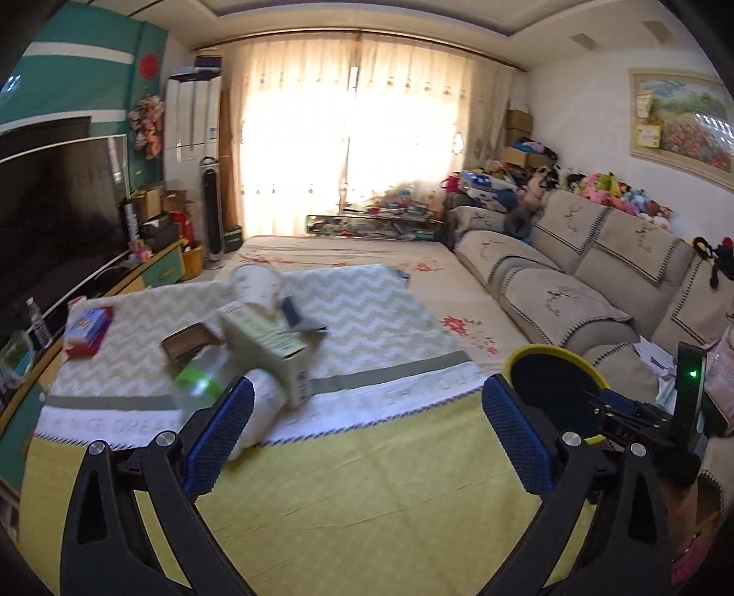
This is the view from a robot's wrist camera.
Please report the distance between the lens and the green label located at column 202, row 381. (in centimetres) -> around 22 centimetres
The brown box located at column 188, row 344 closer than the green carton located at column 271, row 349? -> no
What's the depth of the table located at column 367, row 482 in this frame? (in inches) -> around 8 inches
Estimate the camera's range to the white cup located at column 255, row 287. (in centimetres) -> around 36 centimetres
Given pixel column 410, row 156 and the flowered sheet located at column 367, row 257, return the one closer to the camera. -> the flowered sheet located at column 367, row 257
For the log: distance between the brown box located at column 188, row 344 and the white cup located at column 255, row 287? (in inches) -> around 5 inches
